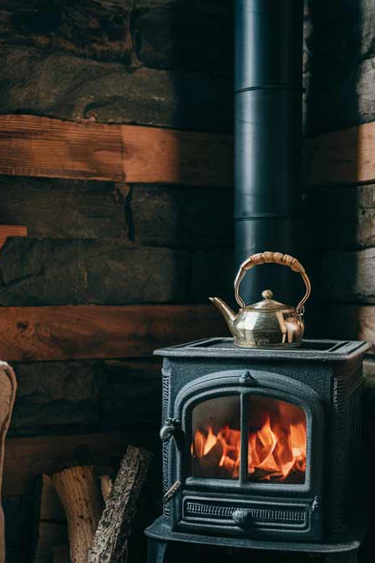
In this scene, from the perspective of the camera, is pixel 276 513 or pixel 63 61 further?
pixel 63 61

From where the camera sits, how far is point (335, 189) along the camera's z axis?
9.55 ft

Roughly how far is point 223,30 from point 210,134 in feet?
1.20

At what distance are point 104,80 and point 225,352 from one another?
1126mm

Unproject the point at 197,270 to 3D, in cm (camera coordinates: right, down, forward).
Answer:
(4, -4, 297)

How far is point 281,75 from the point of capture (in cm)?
267

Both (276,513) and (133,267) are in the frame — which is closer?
(276,513)

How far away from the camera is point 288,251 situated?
2.67 metres

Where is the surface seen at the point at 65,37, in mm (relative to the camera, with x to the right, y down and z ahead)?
(-393, -786, 2805)

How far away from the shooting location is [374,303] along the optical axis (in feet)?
8.97

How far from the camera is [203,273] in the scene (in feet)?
9.79

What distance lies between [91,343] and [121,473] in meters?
0.47

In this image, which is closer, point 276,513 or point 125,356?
point 276,513

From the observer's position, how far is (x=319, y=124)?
297cm

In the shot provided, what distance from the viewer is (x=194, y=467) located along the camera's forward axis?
2260mm

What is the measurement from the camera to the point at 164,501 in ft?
7.36

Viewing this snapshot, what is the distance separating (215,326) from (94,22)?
109 cm

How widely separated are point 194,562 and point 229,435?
646 millimetres

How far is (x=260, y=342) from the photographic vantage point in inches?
91.0

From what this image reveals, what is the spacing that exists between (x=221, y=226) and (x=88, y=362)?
2.24 ft

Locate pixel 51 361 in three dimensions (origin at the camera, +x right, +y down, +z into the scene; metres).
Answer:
(-0.45, 0.26, 2.77)
